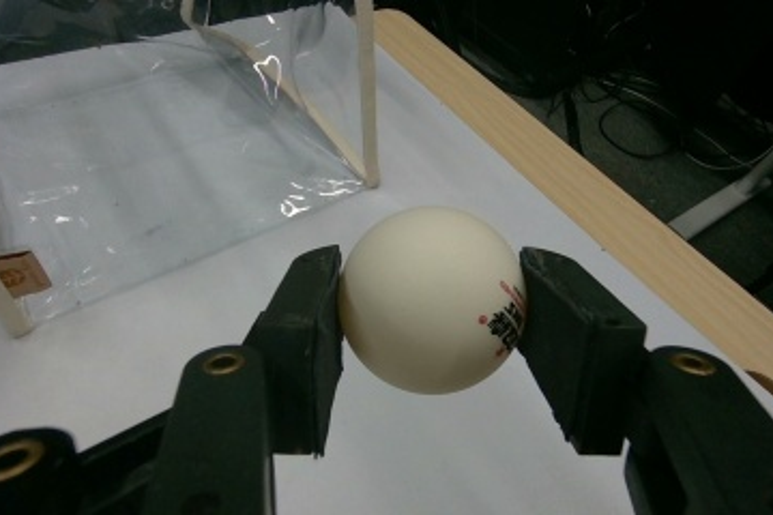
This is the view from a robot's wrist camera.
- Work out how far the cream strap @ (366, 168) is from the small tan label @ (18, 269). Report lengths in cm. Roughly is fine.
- Roughly 22 centimeters.
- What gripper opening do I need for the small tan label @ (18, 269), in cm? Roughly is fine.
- 2 centimeters wide.
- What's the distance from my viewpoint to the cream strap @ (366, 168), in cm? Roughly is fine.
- Close to 35 centimeters.
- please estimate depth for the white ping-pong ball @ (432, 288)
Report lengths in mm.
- The white ping-pong ball @ (432, 288) sits about 81 millimeters away.
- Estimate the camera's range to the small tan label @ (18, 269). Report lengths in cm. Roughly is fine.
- Maybe 23 centimeters.
